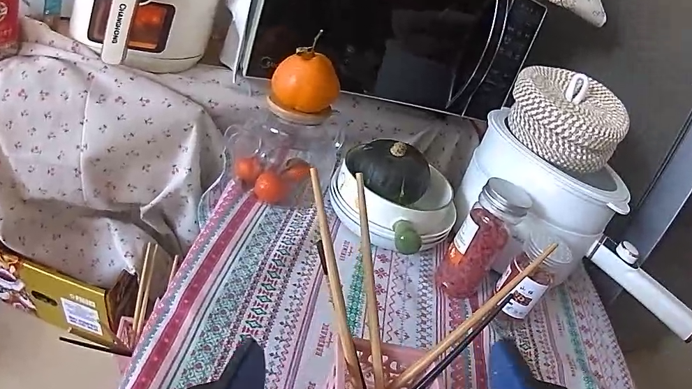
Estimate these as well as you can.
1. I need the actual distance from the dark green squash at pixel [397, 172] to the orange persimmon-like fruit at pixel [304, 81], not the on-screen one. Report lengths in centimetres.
Roughly 16.0 centimetres.
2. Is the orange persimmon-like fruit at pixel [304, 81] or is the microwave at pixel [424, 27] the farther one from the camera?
The microwave, it's more distant.
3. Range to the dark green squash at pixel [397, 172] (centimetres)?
It's 53.0 centimetres away.
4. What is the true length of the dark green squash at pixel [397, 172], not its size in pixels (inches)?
Maybe 4.3 inches.
